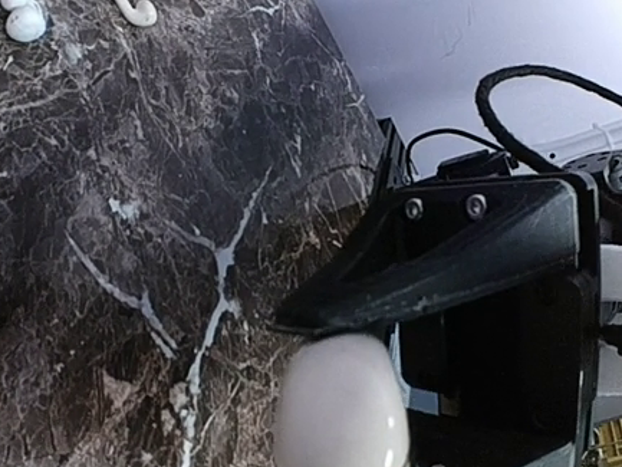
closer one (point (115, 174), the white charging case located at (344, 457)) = white charging case located at (344, 457)
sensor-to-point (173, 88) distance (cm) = 26.7
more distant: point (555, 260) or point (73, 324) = point (73, 324)
